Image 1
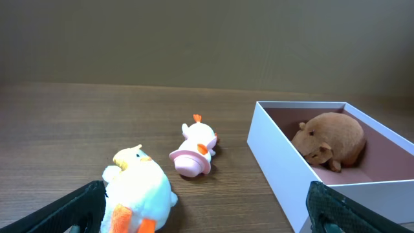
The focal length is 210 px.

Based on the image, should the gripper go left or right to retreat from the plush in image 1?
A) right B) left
B
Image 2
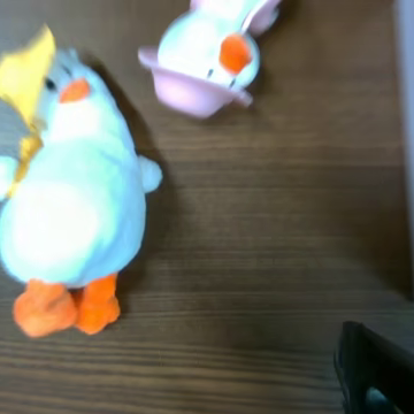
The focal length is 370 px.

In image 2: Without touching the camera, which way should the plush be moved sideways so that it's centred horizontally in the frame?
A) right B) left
A
